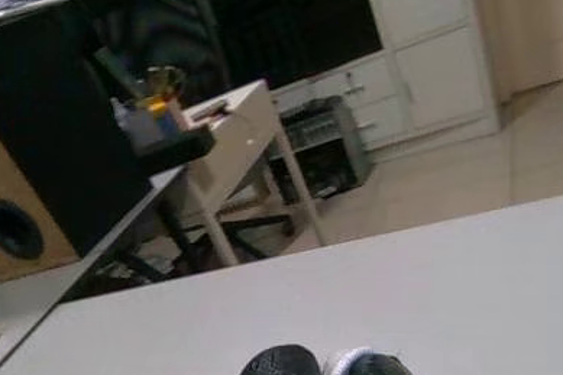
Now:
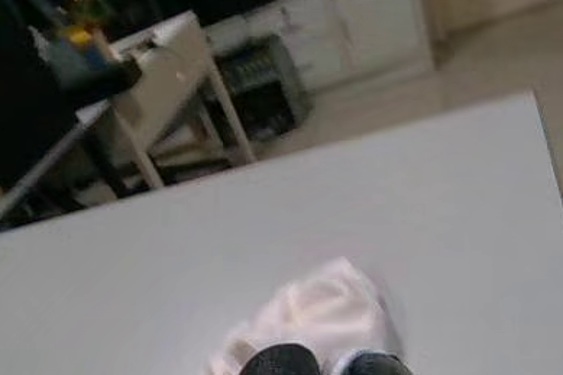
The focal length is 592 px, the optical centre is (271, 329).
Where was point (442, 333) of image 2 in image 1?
out of view
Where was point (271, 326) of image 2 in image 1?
out of view
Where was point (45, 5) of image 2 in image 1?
[126, 77]
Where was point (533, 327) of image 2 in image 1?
out of view
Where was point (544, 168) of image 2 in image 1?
out of view
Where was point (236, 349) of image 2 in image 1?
out of view
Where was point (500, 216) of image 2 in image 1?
out of view
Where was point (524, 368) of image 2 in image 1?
out of view
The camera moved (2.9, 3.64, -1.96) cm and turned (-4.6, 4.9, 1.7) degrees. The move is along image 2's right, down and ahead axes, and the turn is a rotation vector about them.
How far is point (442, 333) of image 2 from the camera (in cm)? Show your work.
Match in image 1: out of view, so can't triangulate
Depth by eye: about 35.1 cm
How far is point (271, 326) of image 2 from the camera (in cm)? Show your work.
Match in image 1: out of view, so can't triangulate
Depth by eye: about 37.8 cm
